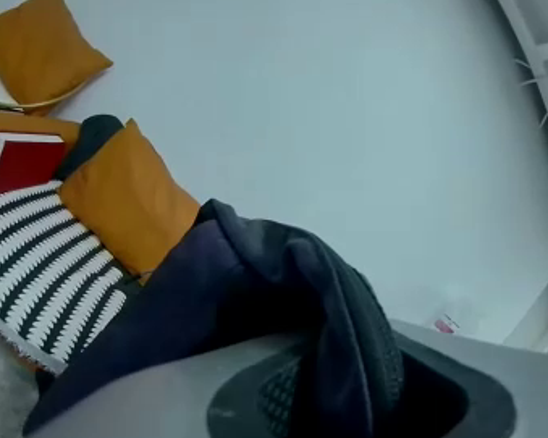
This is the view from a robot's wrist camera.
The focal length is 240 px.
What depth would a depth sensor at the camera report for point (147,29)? Around 36.0 in.
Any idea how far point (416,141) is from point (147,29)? Around 55.4 in.
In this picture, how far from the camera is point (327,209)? Around 45.7 in.
